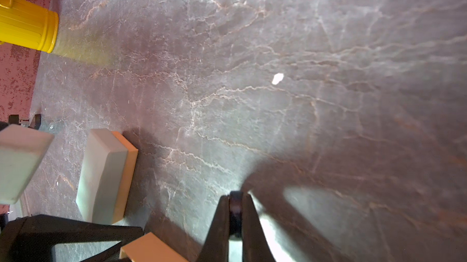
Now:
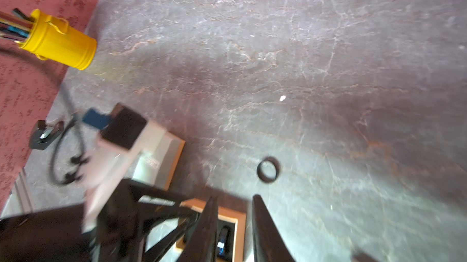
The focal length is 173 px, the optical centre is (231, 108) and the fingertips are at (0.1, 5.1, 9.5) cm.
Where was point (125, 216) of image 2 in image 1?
out of view
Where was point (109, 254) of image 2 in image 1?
out of view
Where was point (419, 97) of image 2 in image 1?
out of view
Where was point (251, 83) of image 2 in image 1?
[223, 54]
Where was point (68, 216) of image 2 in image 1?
out of view
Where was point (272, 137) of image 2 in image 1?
[259, 156]
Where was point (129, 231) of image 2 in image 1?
out of view
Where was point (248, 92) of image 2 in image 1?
[218, 69]
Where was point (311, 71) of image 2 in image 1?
[340, 14]
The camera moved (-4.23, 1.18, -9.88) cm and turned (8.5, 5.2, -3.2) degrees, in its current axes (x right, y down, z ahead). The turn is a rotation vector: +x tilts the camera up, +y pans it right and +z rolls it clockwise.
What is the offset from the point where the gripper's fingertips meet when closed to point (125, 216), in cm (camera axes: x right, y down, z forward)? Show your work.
Same point in image 1: out of view, so can't triangulate
Estimated depth ≈ 14.4 cm
Right of the camera ≈ -8.8 cm
Down from the camera ≈ 8.4 cm
From the fingertips = (right, down, depth) − fingertips = (-8.8, 8.4, 14.4) − (0.1, 5.1, 9.5) = (-8.9, 3.3, 4.9) cm
Between the fingers? no
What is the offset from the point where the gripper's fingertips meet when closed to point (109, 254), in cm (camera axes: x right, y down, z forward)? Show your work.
Same point in image 1: out of view, so can't triangulate
Estimated depth ≈ 12.2 cm
Right of the camera ≈ -8.6 cm
Down from the camera ≈ 9.7 cm
From the fingertips = (right, down, depth) − fingertips = (-8.6, 9.7, 12.2) − (0.1, 5.1, 9.5) = (-8.7, 4.6, 2.7) cm
Between the fingers? no
